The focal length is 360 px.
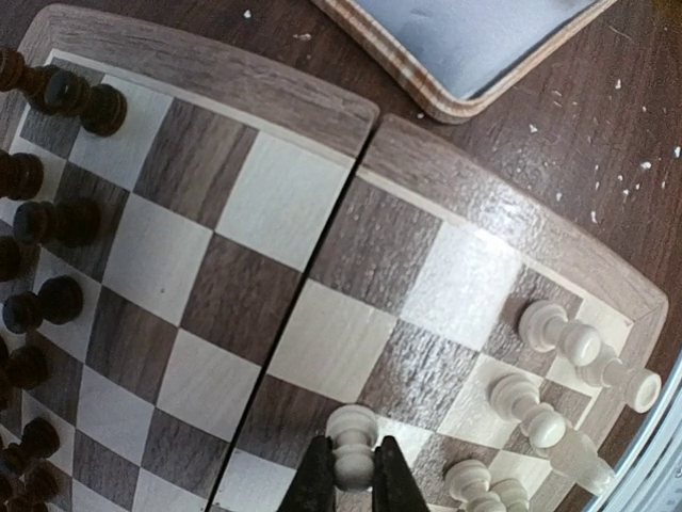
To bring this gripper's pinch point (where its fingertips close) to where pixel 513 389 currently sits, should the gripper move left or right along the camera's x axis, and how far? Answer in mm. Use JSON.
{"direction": "right", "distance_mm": 50}

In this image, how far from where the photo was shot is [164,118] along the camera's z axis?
0.292 ft

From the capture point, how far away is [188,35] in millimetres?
87

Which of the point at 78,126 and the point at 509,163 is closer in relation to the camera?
the point at 78,126

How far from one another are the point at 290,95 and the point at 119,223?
0.206ft

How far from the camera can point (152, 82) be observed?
0.286ft

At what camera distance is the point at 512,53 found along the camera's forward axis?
0.12m

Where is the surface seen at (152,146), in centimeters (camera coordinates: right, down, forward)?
(-5.8, -3.5, 9.0)

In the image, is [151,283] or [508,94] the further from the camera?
[508,94]

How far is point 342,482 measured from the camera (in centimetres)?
7.8

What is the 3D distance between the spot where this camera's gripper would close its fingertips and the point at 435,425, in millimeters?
30

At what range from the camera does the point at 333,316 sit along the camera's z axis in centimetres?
10.0

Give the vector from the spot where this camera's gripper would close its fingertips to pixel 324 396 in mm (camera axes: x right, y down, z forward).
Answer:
(-9, -14, 9)

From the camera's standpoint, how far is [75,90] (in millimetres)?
65

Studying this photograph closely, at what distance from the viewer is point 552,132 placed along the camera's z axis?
123 millimetres

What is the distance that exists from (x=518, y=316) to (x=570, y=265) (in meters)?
0.03

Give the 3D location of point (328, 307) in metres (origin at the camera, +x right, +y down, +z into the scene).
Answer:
(-0.006, 0.011, 0.099)

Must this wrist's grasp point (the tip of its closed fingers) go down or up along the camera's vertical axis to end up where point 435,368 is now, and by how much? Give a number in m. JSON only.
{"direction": "up", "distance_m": 0.022}

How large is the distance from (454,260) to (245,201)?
0.200ft

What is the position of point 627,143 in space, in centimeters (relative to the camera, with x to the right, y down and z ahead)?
(12.9, -5.7, 12.6)

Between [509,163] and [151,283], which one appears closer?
[151,283]

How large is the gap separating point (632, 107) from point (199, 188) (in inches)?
7.43

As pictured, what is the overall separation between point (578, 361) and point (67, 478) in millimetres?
193

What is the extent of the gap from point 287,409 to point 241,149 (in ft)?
0.25

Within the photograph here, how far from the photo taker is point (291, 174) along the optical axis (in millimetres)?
94
